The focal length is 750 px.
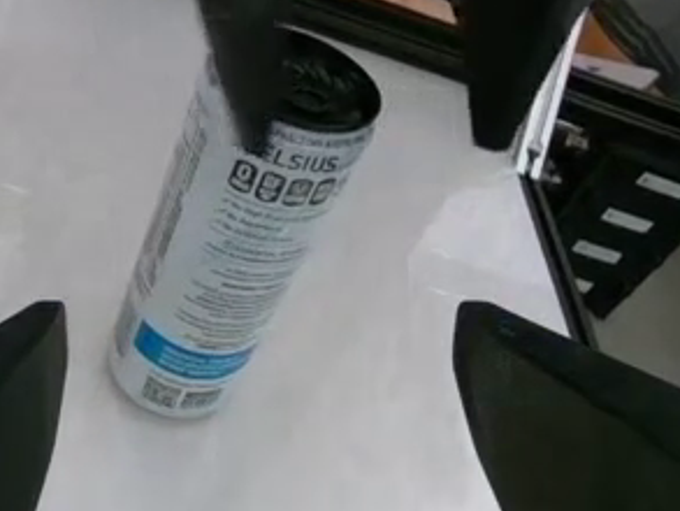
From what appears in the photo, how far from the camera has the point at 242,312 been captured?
9.95 inches

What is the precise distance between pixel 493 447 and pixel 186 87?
1.356ft

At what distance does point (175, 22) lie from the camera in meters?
0.526

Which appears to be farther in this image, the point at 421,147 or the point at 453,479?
the point at 421,147

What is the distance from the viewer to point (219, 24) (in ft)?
0.568

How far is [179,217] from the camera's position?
9.14 inches

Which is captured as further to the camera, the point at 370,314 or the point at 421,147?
the point at 421,147

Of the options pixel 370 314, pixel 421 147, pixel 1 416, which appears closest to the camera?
pixel 1 416

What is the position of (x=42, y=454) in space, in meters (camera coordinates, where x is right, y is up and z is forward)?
(-0.037, -0.025, 0.090)

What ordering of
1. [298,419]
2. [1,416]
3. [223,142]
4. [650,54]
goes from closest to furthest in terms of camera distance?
[1,416] → [223,142] → [298,419] → [650,54]

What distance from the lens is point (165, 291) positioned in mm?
252

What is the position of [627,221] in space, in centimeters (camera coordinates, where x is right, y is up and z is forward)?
(24.6, 3.2, 72.1)

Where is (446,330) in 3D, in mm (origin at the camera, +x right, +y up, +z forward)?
(53, -39, 416)

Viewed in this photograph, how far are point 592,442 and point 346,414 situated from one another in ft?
0.890

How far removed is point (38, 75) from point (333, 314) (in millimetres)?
224

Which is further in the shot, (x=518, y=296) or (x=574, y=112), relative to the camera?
(x=574, y=112)

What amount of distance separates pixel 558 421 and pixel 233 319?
176mm

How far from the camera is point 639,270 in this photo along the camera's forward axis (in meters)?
0.759

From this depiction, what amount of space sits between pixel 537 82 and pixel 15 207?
0.243m

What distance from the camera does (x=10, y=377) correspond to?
0.249 feet

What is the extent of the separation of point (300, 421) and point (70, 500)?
10.7 centimetres

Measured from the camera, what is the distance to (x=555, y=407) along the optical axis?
88 millimetres

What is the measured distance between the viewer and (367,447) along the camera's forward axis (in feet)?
1.117
